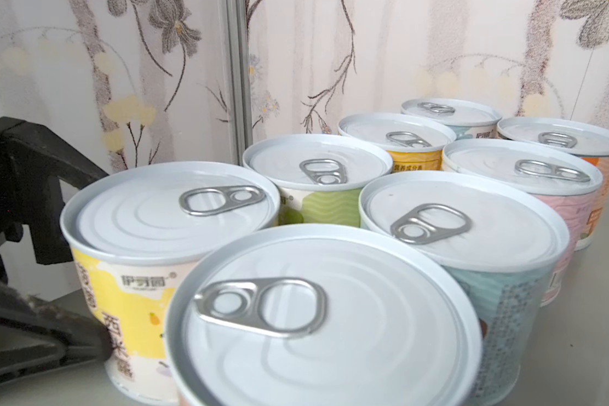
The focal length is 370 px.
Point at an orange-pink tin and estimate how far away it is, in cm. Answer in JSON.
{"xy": [320, 344], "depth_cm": 7.7}
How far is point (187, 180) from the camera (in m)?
0.160
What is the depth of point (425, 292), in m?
0.090
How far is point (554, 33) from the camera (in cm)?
41.7
